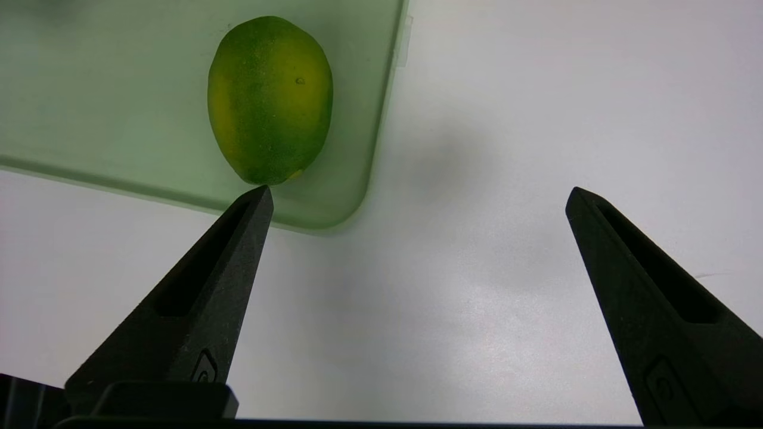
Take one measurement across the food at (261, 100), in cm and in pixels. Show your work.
Real size ≈ 5.9 cm
Edge pixels: (207, 100), (332, 100)
Apparent size = 332 - 207 = 125 px
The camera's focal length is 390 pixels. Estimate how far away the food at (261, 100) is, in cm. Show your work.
Depth = focal length * real size / apparent size = 390 * 5.9 / 125 = 18.4 cm
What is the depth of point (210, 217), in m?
0.247
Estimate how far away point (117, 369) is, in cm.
6.3
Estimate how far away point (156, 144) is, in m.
0.246
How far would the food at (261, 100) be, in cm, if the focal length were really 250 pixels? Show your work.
Depth = focal length * real size / apparent size = 250 * 5.9 / 125 = 11.8 cm
